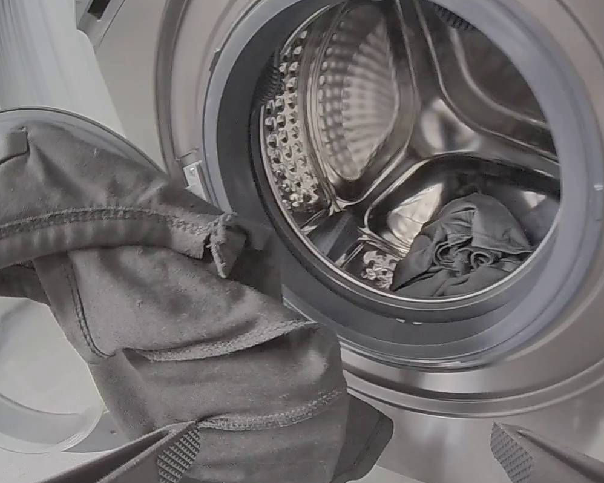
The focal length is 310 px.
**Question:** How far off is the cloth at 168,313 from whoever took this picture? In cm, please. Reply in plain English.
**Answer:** Roughly 11.5 cm from the viewpoint.

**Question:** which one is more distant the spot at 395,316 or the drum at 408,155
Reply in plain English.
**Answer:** The farther one is the drum at 408,155.

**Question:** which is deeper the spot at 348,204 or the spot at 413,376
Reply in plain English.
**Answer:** The more distant is the spot at 348,204.

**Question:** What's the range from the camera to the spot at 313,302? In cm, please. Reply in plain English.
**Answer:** Estimated at 35.0 cm.

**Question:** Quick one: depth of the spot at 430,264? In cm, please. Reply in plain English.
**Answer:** Around 42.2 cm.

